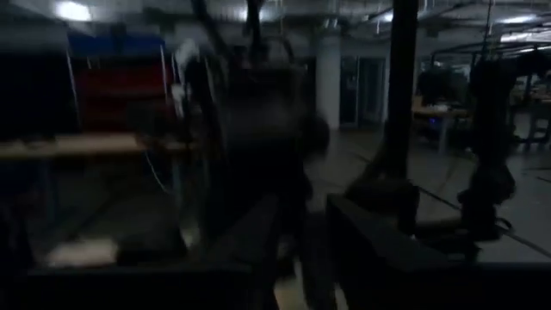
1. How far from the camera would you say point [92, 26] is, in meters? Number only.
3.92
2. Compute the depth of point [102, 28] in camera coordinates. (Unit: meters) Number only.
3.96
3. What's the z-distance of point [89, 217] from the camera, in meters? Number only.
2.66
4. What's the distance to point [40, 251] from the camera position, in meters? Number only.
2.13
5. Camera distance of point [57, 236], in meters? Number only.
2.34
